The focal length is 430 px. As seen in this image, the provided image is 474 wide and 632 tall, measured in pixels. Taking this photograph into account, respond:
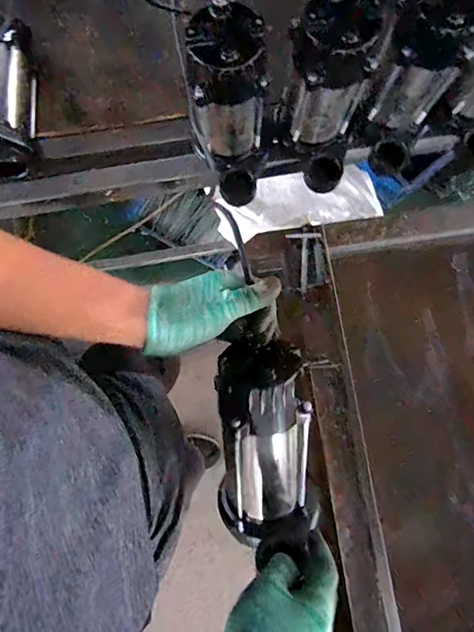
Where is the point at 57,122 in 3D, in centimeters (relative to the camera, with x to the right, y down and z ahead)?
(-28.2, -31.2, 65.5)

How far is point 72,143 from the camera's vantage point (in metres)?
0.655

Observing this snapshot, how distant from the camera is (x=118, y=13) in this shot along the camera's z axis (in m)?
0.683

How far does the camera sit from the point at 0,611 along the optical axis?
0.815 ft

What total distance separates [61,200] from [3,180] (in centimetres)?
8.6

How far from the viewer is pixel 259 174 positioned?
0.666 m

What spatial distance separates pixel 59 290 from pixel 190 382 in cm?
93.9

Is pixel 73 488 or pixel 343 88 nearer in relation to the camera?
pixel 73 488

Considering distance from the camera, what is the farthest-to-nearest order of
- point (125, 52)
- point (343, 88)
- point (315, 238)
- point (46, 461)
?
1. point (125, 52)
2. point (315, 238)
3. point (343, 88)
4. point (46, 461)

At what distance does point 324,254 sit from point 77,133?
0.432 metres

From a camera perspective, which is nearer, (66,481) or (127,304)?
(66,481)

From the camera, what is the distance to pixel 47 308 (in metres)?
0.393

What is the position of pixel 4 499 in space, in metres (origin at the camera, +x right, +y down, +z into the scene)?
(-0.134, 0.104, 0.265)

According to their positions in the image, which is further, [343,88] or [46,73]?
[46,73]

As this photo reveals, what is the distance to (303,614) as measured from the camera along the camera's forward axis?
0.405m

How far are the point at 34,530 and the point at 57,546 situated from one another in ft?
0.082

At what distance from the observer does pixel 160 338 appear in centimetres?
39.2

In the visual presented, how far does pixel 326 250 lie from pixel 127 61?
464 mm

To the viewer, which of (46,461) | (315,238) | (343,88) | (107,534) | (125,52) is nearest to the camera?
(46,461)

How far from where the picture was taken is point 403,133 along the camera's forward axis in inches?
24.46

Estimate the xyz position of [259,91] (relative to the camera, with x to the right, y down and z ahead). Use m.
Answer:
(0.026, -0.262, 0.468)

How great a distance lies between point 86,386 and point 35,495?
0.395ft

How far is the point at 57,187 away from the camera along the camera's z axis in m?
0.644
